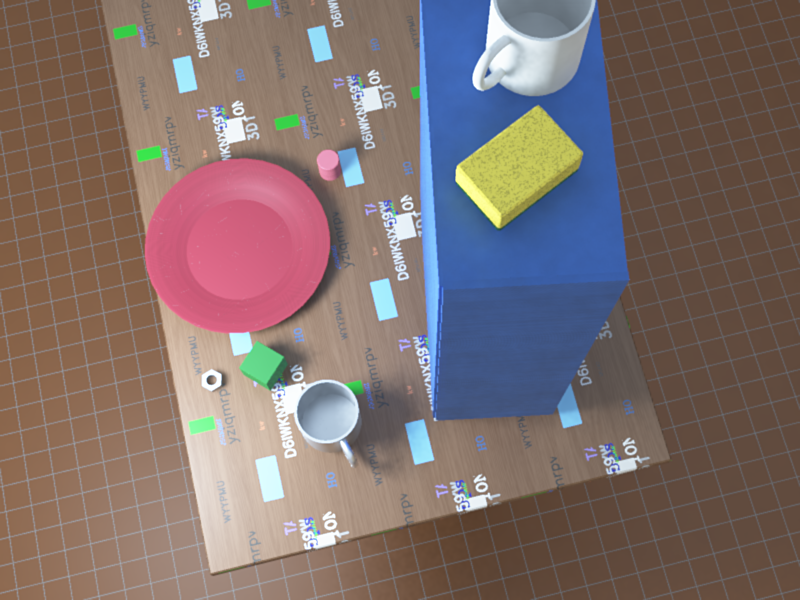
- the surface at (311,548) camera distance (m): 1.5
- the mug at (329,417) camera distance (m): 1.6
- the cylinder at (329,165) camera distance (m): 1.7
- the surface at (423,378) camera distance (m): 1.6
- the sponge at (518,167) camera distance (m): 1.0
- the surface at (372,319) camera distance (m): 1.6
